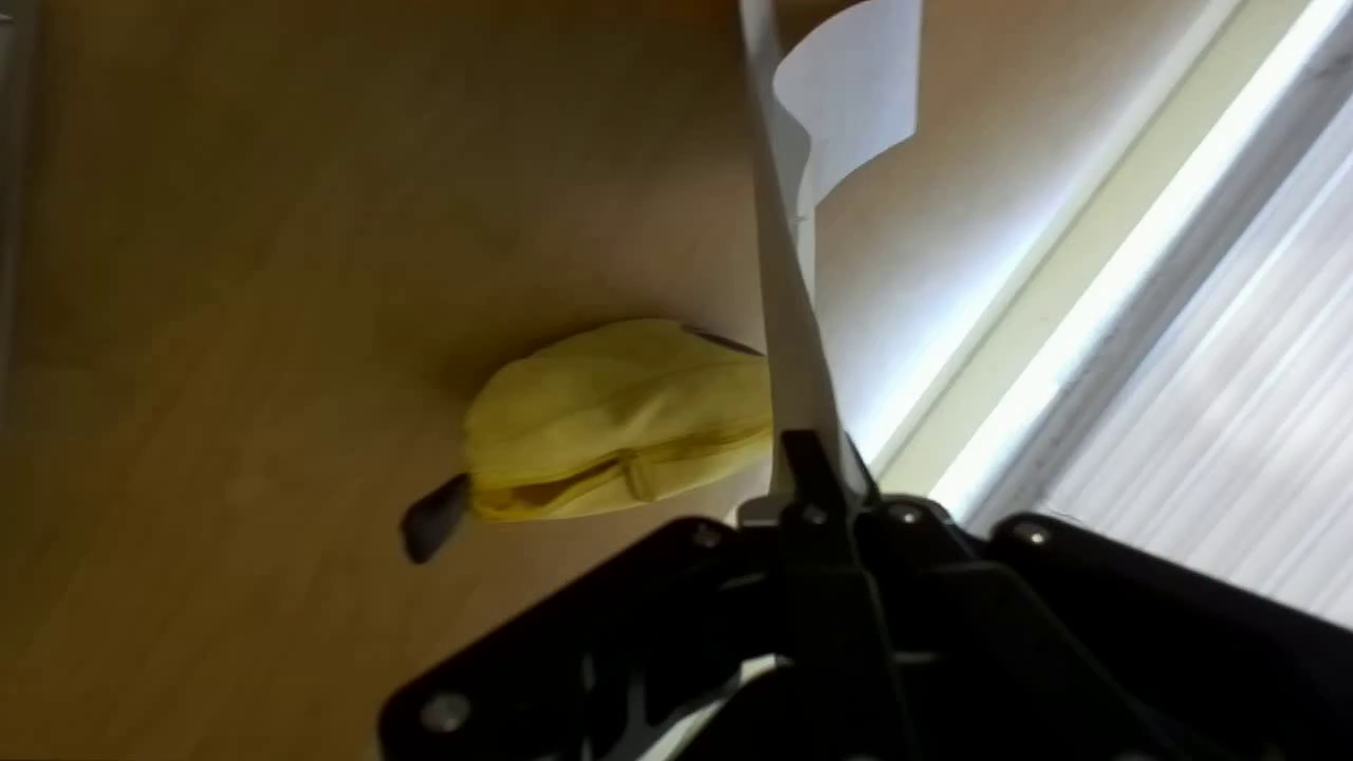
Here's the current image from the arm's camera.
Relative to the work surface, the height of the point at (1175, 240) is 0.058 metres.
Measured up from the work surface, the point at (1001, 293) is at 0.000 metres.
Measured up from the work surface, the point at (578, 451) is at 0.069 metres.
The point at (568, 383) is 0.038 metres above the work surface.
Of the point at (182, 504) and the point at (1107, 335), the point at (1107, 335) is higher.
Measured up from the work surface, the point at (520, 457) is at 0.072 metres.
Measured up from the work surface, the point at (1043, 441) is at 0.074 metres.
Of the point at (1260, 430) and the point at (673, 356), the point at (1260, 430) is higher.
